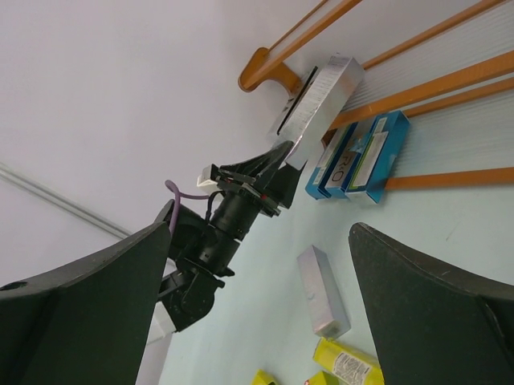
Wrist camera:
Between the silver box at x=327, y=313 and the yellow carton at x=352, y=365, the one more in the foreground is the yellow carton.
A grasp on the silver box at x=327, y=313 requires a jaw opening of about 5.2cm.
